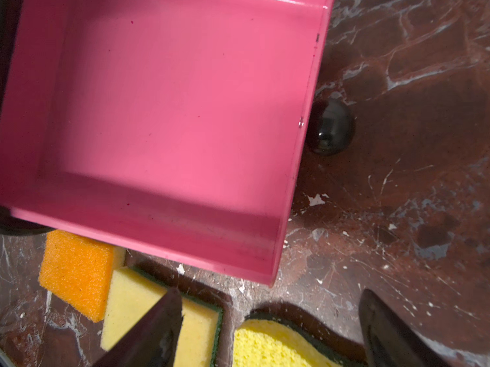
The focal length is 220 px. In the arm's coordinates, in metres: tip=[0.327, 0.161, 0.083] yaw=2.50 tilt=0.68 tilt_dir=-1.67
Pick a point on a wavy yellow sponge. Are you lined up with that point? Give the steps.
Wavy yellow sponge: at (277, 348)
Where the gripper would land if it went straight down: (308, 256)
Offset right in the picture ≈ -0.016 m
Offset up in the picture ≈ -0.052 m
Picture right, in the arm's axes = (cos(yaw), sin(yaw)) = (cos(2.50), sin(2.50)) = (-0.801, 0.598)
Picture up, in the arm's axes = (-sin(yaw), cos(yaw)) = (-0.598, -0.801)
Move = offset right × picture right + offset up × picture up = -0.016 × (-0.801, 0.598) + (-0.052) × (-0.598, -0.801) = (0.044, 0.032) m
Target = tip + move = (0.327, 0.161) + (0.044, 0.032) = (0.371, 0.193) m
Length of the move = √(0.044² + 0.032²) = 0.054 m
Lined up (within 0.02 m)? 0.054 ≥ 0.02, so no
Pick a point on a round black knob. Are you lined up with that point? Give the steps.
Round black knob: at (329, 127)
Where the gripper would land if it went straight down: (308, 256)
Offset right in the picture ≈ 0.025 m
Offset up in the picture ≈ 0.076 m
Picture right, in the arm's axes = (cos(yaw), sin(yaw)) = (cos(2.50), sin(2.50)) = (-0.801, 0.598)
Picture up, in the arm's axes = (-sin(yaw), cos(yaw)) = (-0.598, -0.801)
Move = offset right × picture right + offset up × picture up = 0.025 × (-0.801, 0.598) + 0.076 × (-0.598, -0.801) = (-0.065, -0.046) m
Target = tip + move = (0.327, 0.161) + (-0.065, -0.046) = (0.262, 0.115) m
Length of the move = √((-0.065)² + (-0.046)²) = 0.080 m
Lined up (within 0.02 m)? 0.080 ≥ 0.02, so no
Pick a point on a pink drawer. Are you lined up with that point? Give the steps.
Pink drawer: at (151, 110)
Where the gripper would land if it went straight down: (308, 256)
Offset right in the picture ≈ -0.091 m
Offset up in the picture ≈ 0.095 m
Picture right, in the arm's axes = (cos(yaw), sin(yaw)) = (cos(2.50), sin(2.50)) = (-0.801, 0.598)
Picture up, in the arm's axes = (-sin(yaw), cos(yaw)) = (-0.598, -0.801)
Move = offset right × picture right + offset up × picture up = -0.091 × (-0.801, 0.598) + 0.095 × (-0.598, -0.801) = (0.016, -0.131) m
Target = tip + move = (0.327, 0.161) + (0.016, -0.131) = (0.343, 0.030) m
Length of the move = √(0.016² + (-0.131)²) = 0.132 m
Lined up (within 0.02 m)? 0.132 ≥ 0.02, so no
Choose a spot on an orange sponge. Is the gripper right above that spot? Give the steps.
Orange sponge: at (77, 273)
Where the gripper would land if it went straight down: (308, 256)
Offset right in the picture ≈ -0.244 m
Offset up in the picture ≈ -0.035 m
Picture right, in the arm's axes = (cos(yaw), sin(yaw)) = (cos(2.50), sin(2.50)) = (-0.801, 0.598)
Picture up, in the arm's axes = (-sin(yaw), cos(yaw)) = (-0.598, -0.801)
Move = offset right × picture right + offset up × picture up = -0.244 × (-0.801, 0.598) + (-0.035) × (-0.598, -0.801) = (0.216, -0.118) m
Target = tip + move = (0.327, 0.161) + (0.216, -0.118) = (0.543, 0.043) m
Length of the move = √(0.216² + (-0.118)²) = 0.246 m
Lined up (within 0.02 m)? 0.246 ≥ 0.02, so no
